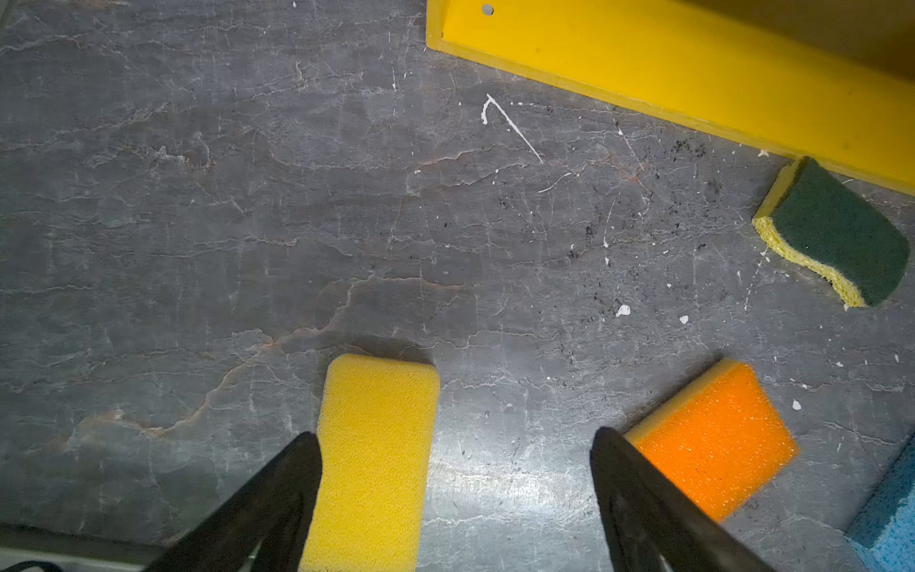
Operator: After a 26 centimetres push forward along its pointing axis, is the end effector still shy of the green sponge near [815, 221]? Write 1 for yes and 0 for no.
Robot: 0
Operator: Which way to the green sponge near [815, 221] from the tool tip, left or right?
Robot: right
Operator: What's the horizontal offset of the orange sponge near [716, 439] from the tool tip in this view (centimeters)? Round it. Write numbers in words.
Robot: right eighteen centimetres
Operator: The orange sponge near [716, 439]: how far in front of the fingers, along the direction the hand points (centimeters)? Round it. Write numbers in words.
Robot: nine centimetres
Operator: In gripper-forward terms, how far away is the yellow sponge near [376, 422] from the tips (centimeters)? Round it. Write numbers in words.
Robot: seven centimetres
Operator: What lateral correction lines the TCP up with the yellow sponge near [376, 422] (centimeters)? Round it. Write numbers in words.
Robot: left five centimetres
